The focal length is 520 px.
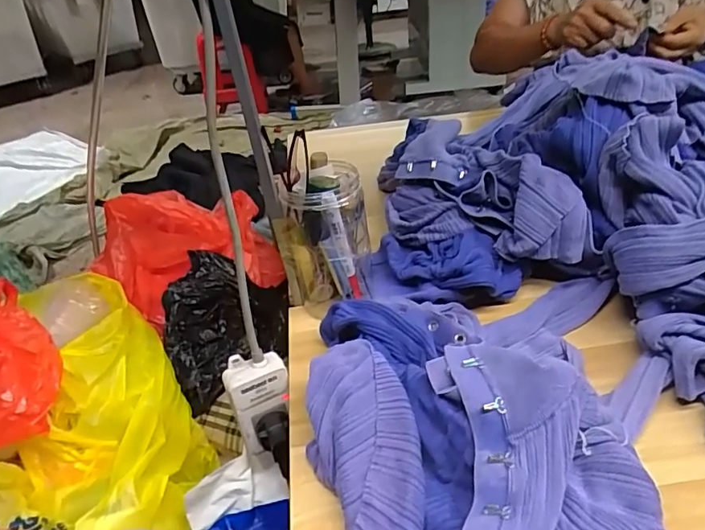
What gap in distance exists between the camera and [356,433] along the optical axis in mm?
396

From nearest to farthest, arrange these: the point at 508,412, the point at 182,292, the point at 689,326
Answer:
the point at 508,412, the point at 689,326, the point at 182,292

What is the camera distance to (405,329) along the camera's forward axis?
18.71 inches

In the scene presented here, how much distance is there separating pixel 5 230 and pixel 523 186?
2.418 m

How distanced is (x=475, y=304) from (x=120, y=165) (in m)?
2.542

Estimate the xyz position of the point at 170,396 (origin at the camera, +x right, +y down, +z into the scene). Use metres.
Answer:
(-0.217, 0.157, 0.628)

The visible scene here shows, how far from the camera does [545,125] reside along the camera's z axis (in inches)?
24.85

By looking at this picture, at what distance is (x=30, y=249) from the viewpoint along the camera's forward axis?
2.060 m

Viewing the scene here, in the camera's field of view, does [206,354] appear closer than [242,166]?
Yes

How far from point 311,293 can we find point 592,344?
0.960 feet

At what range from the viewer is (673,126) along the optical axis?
1.553ft

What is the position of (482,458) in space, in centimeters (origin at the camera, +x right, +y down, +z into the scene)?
(9.1, 13.5, 36.5)

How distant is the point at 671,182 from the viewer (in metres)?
0.476

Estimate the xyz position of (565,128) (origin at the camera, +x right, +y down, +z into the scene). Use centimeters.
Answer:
(22.3, -14.3, 53.9)

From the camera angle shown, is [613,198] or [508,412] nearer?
[508,412]

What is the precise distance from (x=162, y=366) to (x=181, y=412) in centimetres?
6.0

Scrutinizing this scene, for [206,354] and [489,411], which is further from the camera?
[206,354]

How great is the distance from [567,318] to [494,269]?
85mm

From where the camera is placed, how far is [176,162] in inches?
43.69

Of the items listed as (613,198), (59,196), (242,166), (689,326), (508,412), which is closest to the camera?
(508,412)

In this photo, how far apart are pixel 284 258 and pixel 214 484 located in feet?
0.784

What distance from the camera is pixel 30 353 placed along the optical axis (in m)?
0.527

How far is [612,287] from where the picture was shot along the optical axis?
540mm
